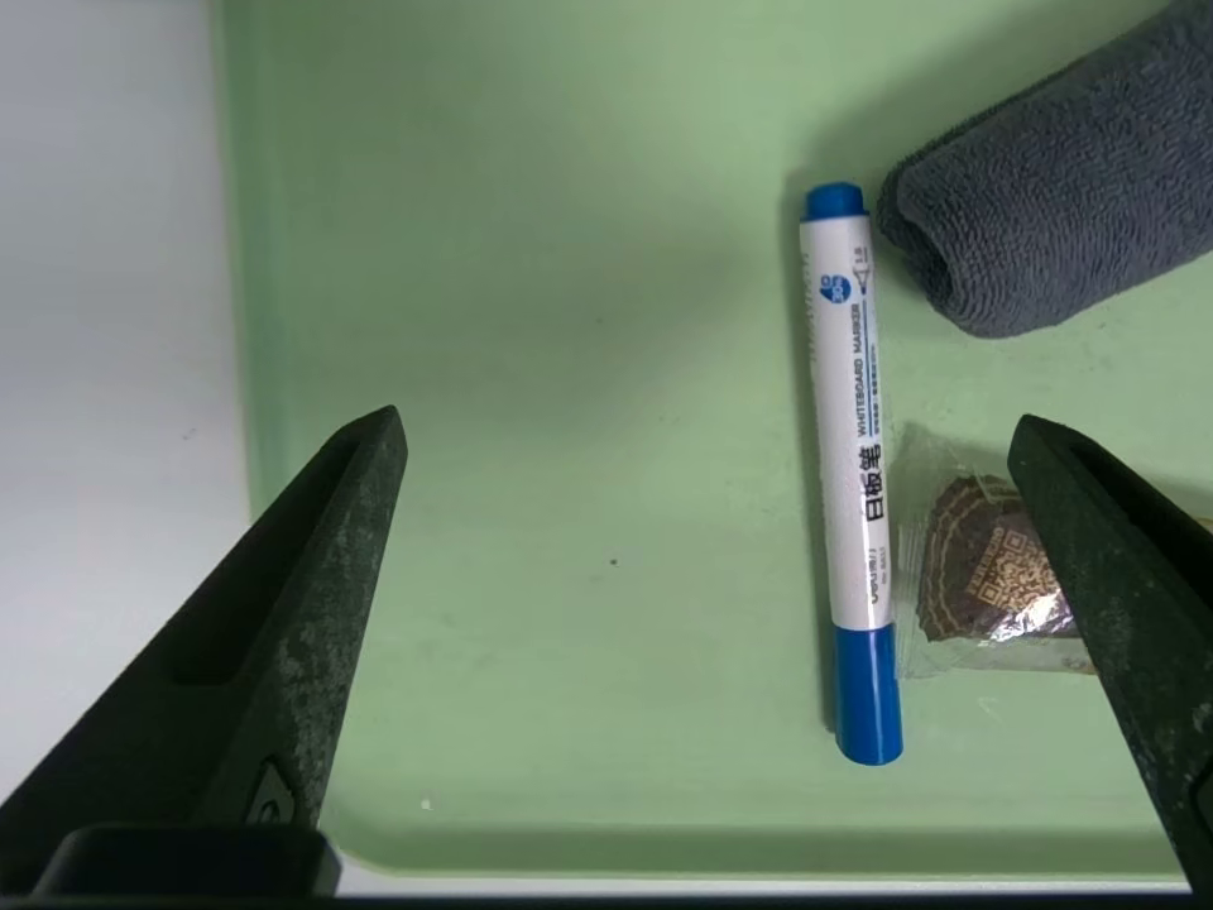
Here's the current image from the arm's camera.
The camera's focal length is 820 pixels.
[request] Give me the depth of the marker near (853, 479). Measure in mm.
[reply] 196 mm
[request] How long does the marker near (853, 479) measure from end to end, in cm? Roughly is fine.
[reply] 15 cm
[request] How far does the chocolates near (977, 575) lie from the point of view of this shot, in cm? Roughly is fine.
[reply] 19 cm
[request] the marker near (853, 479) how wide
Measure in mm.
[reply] 15 mm
